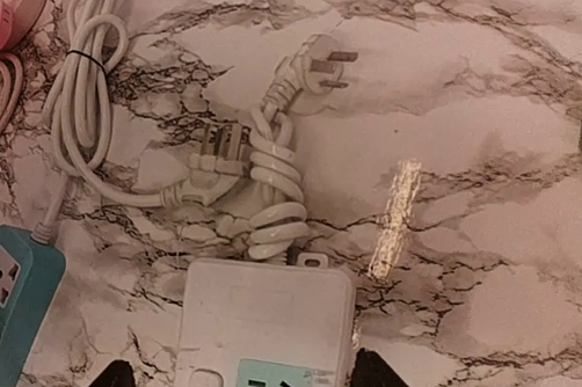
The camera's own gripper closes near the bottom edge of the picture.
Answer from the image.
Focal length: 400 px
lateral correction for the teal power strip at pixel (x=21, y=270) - Left.
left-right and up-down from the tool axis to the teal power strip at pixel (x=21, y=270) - 5.4 inches left; 2.5 inches down.
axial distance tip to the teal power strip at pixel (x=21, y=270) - 4.5 inches.
